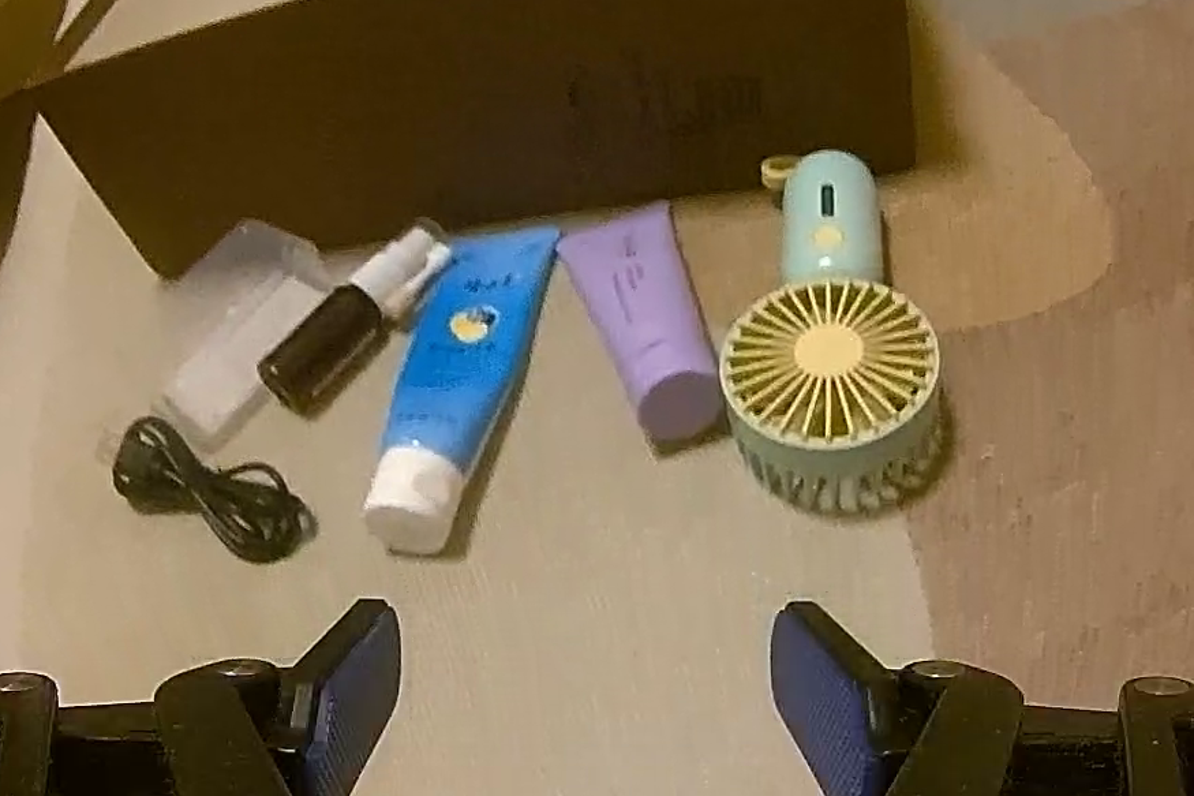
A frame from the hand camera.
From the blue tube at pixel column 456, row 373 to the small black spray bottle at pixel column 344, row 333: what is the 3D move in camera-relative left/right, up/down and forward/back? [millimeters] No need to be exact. 45mm left, then 15mm up, then 26mm forward.
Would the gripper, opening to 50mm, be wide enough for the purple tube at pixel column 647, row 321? Yes.
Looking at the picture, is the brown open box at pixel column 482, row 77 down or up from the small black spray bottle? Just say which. Up.
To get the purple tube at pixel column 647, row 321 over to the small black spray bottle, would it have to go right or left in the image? Left.
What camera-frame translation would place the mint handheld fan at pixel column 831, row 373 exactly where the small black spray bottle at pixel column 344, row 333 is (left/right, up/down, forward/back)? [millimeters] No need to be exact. 157mm left, then 15mm up, then 91mm forward.
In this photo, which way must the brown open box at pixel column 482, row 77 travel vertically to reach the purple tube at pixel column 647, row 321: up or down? Down.
